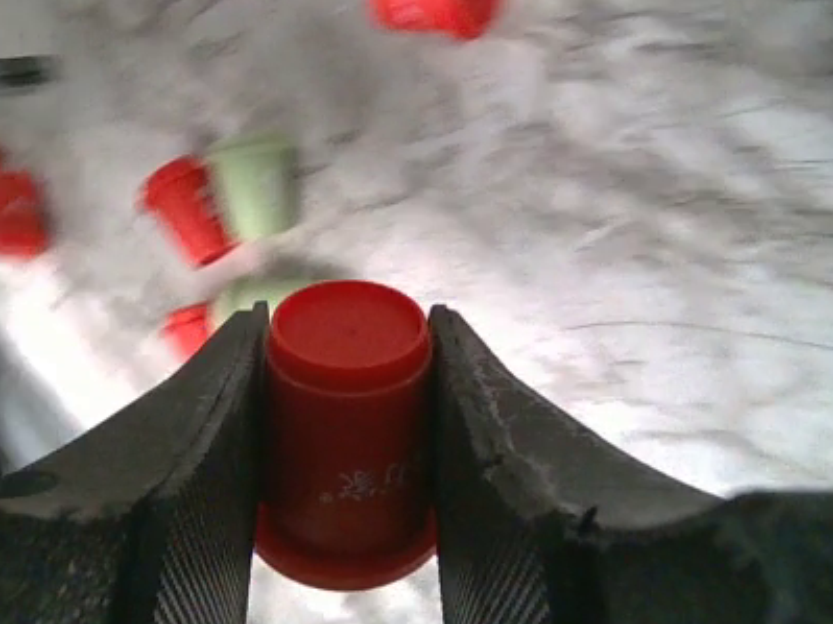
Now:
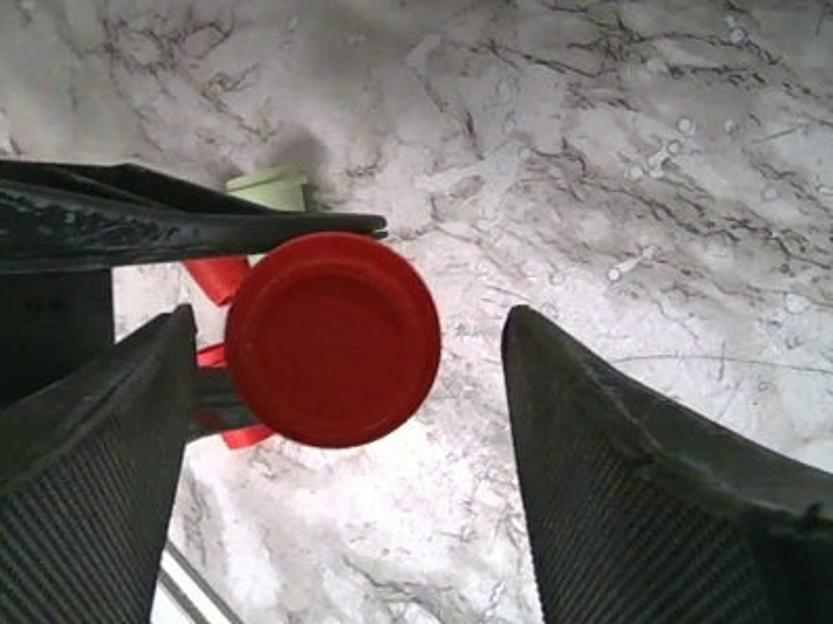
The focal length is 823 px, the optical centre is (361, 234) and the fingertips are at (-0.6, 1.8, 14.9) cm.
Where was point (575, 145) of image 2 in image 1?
[553, 116]
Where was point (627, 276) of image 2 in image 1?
[596, 244]
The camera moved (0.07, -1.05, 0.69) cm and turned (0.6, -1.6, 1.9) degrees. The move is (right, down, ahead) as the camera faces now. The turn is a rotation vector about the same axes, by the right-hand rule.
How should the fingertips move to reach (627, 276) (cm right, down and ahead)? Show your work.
Match in image 1: (596, 244)
Lens distortion: small
Without the rotation = (596, 244) rotated by (-0.6, 1.6, -1.9) degrees = (621, 244)
Shift in y = 244 - 276 = -32 px
Pixels from centre = 244 - 234 = 10 px
Depth = (focal length · move down - pixels from centre · move ahead) / shift = (823 · (-1.05) - 10 · 0.69) / (-32) = (-864.15 - 6.9) / (-32) = -871.05 / (-32) = 27.2 cm
Right of the camera = (x - centre x) · depth / focal length = (627 - 361) · 27.2 / 823 = 8.8 cm
Down from the camera = (y - centre y) · depth / focal length = (276 - 234) · 27.2 / 823 = 1.4 cm
Offset = (right, down, depth) - fingertips = (8.8, 1.4, 27.2) - (-0.6, 1.8, 14.9) = (9.4, -0.4, 12.3) cm
Between the fingers? no
